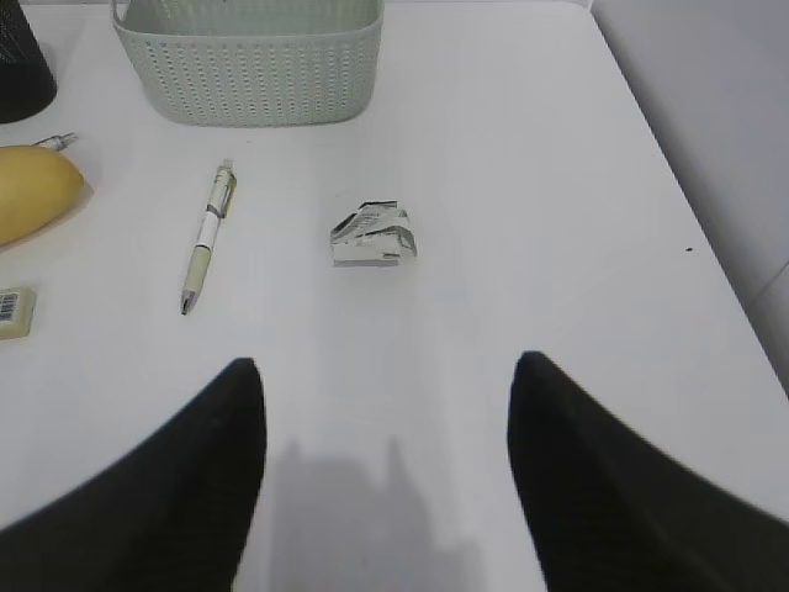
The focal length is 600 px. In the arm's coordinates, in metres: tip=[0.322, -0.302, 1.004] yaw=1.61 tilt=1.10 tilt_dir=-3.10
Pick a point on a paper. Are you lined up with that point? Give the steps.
Paper: pixel (372, 236)
Going straight down, the gripper lands: below the image
Gap right in the image ~ -0.008 m
Gap up in the image ~ 0.232 m
Image right, in the arm's axes = (cos(yaw), sin(yaw)) = (cos(1.61), sin(1.61)) = (-0.039, 0.999)
Image up, in the arm's axes = (-sin(yaw), cos(yaw)) = (-0.999, -0.039)
Move = gap right * image right + gap up * image up = -0.008 * (-0.039, 0.999) + 0.232 * (-0.999, -0.039) = (-0.231, -0.017) m
Target = tip + move = (0.322, -0.302) + (-0.231, -0.017) = (0.091, -0.319) m
Distance to move = sqrt((-0.231)**2 + (-0.017)**2) = 0.232 m
Lined up (within 0.02 m)? 0.232 >= 0.02, so no
